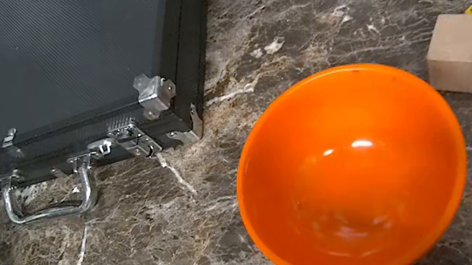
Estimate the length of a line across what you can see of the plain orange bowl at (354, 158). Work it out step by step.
Real size ≈ 11.0 cm
Edge pixels: (238, 174), (465, 174)
Size in pixels = 465 − 238 = 227 px
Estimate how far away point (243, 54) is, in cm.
35.8
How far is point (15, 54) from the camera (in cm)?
40.7
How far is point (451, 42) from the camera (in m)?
0.244
